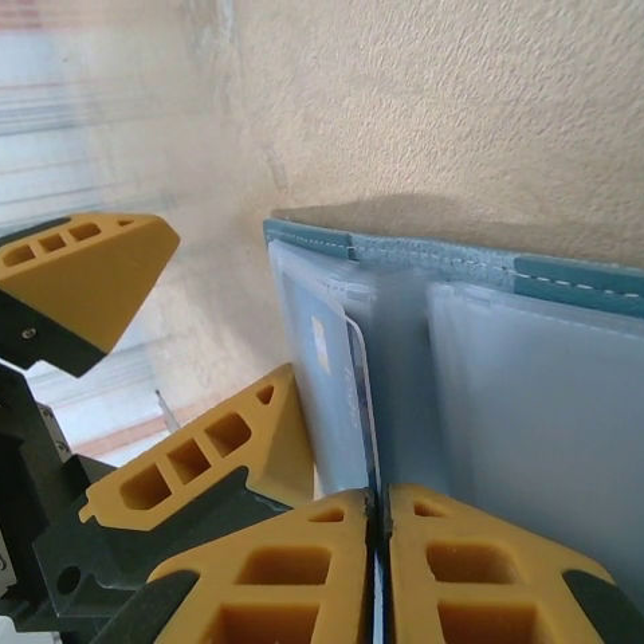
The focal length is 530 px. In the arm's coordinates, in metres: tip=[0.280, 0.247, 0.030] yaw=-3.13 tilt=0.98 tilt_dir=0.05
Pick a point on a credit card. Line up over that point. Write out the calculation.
Credit card: pixel (332, 388)
Spot straight below the gripper: (451, 472)
Offset right in the image ≈ -0.031 m
Offset up in the image ≈ 0.004 m
Image right, in the arm's axes = (cos(yaw), sin(yaw)) = (cos(-3.13), sin(-3.13)) = (-1.000, -0.012)
Image up, in the arm's axes = (-sin(yaw), cos(yaw)) = (0.012, -1.000)
Move = offset right * image right + offset up * image up = -0.031 * (-1.000, -0.012) + 0.004 * (0.012, -1.000) = (0.031, -0.004) m
Goal = tip + move = (0.280, 0.247) + (0.031, -0.004) = (0.311, 0.243) m
Distance to move = sqrt(0.031^2 + (-0.004)^2) = 0.031 m
Already lined up (within 0.02 m)? 0.031 >= 0.02, so no
